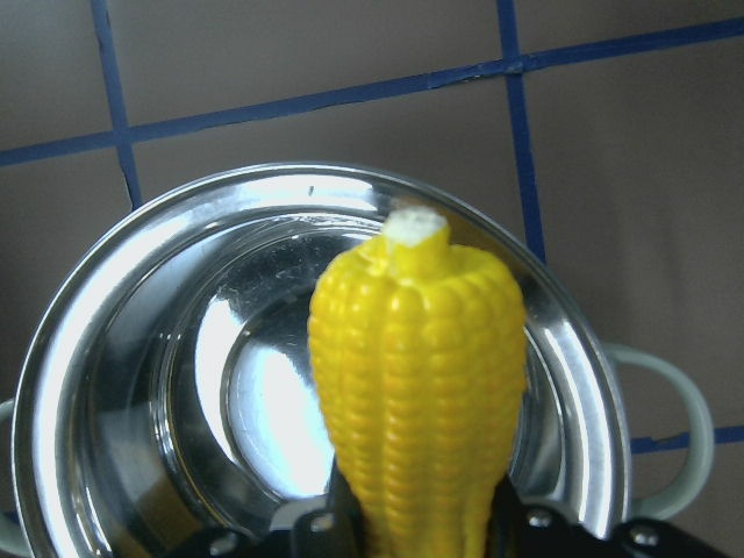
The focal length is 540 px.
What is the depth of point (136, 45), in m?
0.331
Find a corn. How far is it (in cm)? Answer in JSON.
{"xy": [416, 322], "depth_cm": 10.3}
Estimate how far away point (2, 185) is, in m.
0.345
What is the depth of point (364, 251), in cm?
11.7
